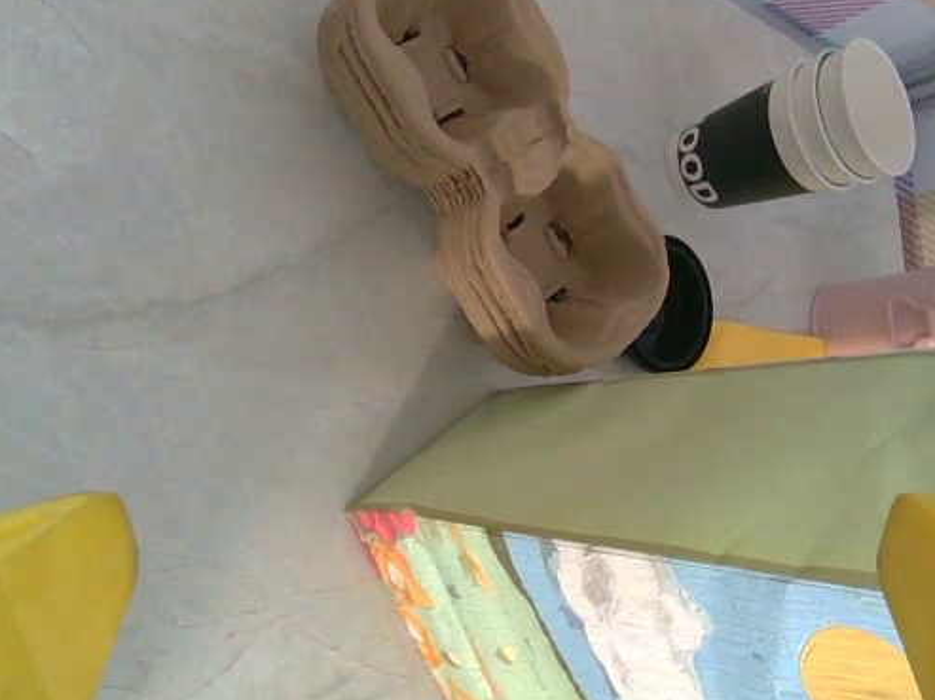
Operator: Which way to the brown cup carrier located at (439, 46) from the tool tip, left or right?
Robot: left
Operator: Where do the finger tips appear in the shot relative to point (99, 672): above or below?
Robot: above
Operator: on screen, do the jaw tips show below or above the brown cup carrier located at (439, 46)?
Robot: below
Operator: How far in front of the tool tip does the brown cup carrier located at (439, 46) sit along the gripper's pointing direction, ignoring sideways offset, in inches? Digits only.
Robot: 12.8
